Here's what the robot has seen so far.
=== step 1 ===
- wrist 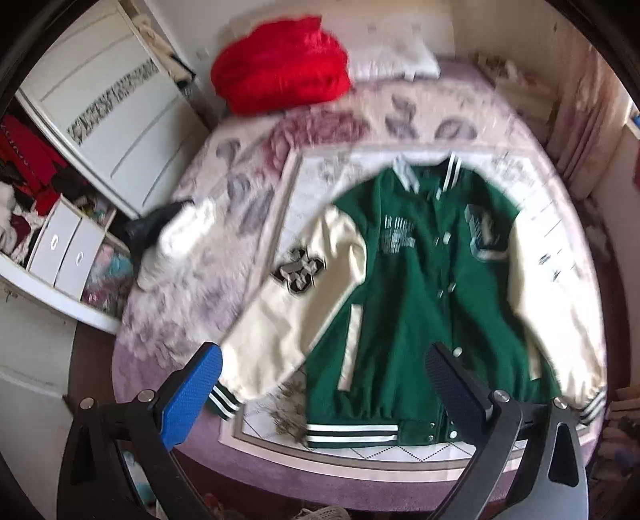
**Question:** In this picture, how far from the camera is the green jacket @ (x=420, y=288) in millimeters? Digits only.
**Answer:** 453

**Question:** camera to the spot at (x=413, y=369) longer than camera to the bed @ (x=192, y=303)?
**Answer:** No

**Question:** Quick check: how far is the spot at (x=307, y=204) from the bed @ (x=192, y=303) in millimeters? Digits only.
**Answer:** 405

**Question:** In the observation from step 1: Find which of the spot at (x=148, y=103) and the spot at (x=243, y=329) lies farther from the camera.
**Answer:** spot at (x=148, y=103)

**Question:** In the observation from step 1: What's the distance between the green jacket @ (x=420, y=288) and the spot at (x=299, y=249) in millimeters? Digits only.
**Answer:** 276

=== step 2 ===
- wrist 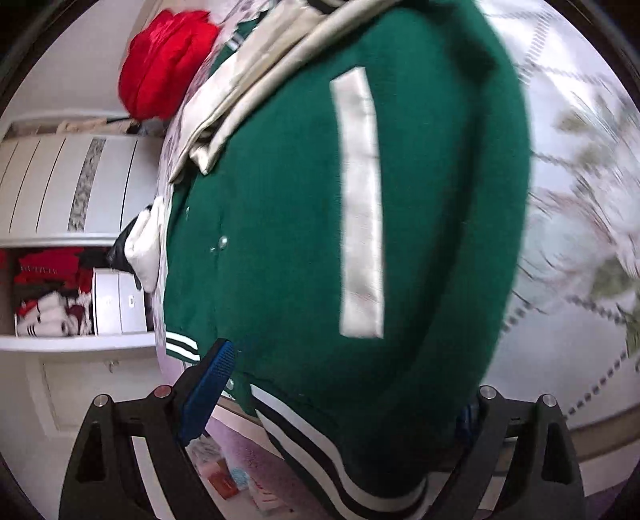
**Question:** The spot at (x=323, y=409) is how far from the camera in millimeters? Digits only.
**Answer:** 147

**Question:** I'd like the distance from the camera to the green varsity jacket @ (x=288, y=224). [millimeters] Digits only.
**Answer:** 172

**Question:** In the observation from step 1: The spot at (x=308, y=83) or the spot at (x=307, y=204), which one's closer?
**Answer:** spot at (x=307, y=204)

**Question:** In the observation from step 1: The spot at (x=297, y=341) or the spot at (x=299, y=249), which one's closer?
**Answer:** spot at (x=297, y=341)

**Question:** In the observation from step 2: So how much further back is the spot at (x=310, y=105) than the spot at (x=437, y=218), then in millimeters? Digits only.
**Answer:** 53

